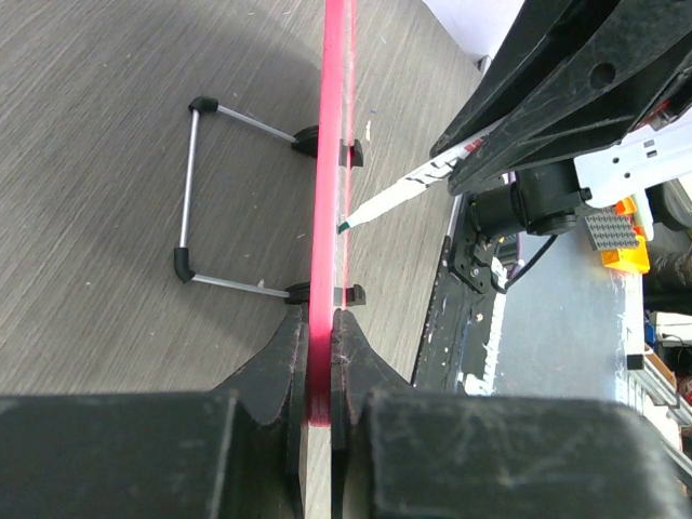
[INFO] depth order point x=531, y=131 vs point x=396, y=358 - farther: point x=396, y=358
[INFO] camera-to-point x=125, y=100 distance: 33.9 centimetres
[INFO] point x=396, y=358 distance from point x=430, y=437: 44.5 centimetres
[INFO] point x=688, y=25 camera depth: 14.0 centimetres
